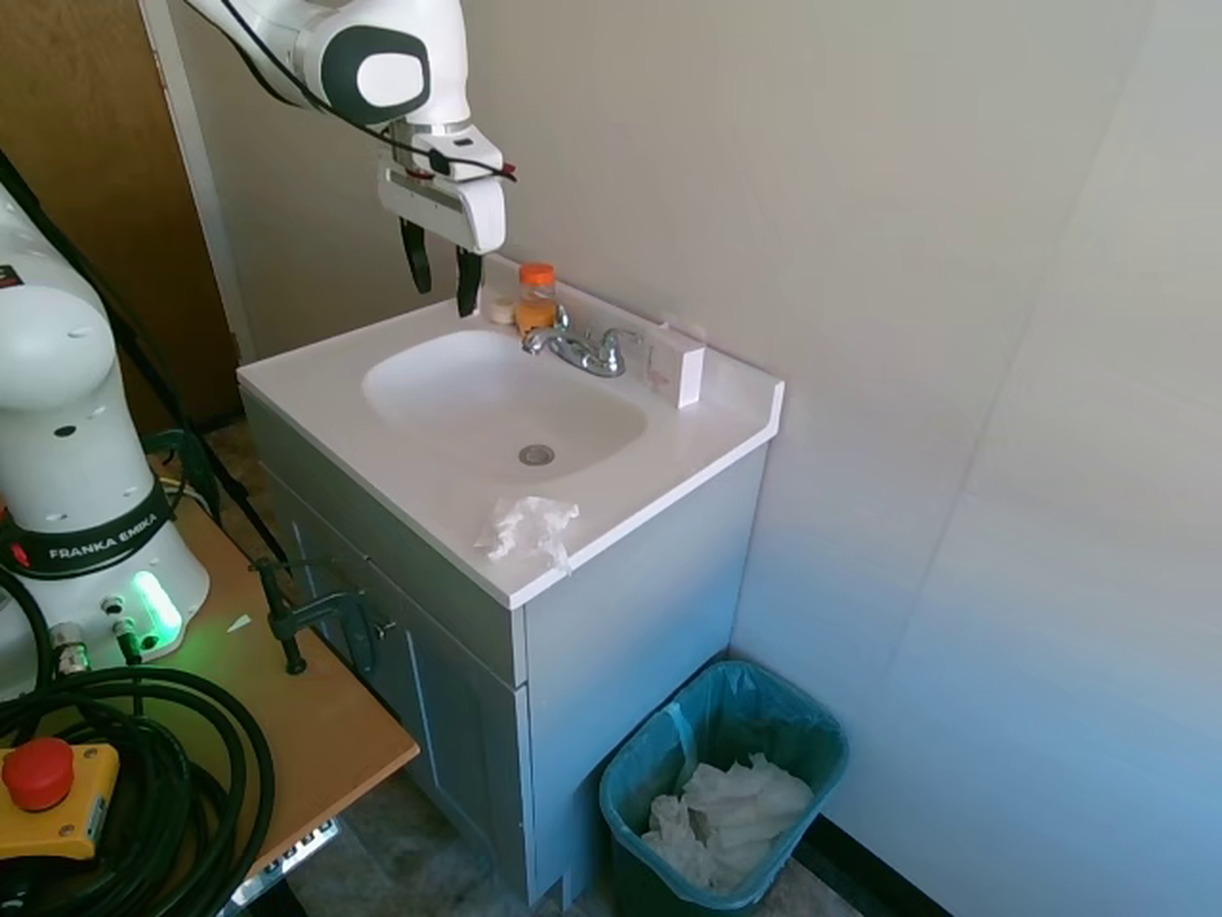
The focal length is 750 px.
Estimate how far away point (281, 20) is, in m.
0.71
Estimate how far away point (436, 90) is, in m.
0.76
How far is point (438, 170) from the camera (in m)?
0.78
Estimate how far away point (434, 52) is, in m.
0.73
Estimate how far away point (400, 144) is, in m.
0.79
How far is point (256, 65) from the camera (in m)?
0.73
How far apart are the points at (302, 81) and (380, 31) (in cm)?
8.9
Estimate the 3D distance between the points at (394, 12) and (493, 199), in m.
0.19
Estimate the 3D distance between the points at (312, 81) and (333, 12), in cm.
6.4
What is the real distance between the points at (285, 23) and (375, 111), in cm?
11.7
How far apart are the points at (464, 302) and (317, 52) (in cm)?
29.9
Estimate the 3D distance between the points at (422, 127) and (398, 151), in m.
0.04
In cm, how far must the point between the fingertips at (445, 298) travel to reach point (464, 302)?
5.2
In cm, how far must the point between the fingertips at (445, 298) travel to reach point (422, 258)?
5.7
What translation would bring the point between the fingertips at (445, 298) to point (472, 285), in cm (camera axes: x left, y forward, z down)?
-4.2, -4.8, -0.6
